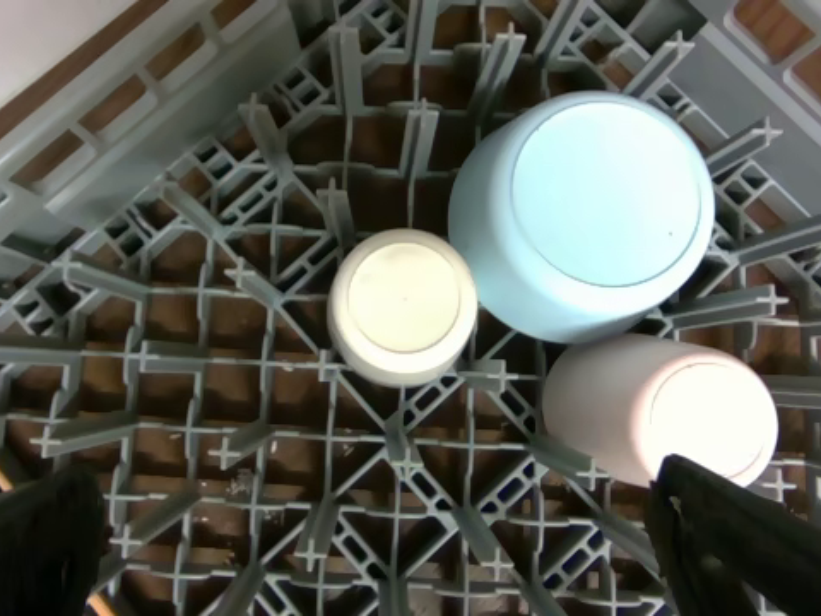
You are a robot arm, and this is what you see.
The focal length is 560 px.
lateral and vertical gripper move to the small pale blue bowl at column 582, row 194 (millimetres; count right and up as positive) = 89, 17
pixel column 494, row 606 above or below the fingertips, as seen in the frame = below
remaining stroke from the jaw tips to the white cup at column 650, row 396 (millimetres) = 114
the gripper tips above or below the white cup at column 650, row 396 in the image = below
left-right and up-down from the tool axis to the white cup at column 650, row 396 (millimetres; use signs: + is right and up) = 113, -53
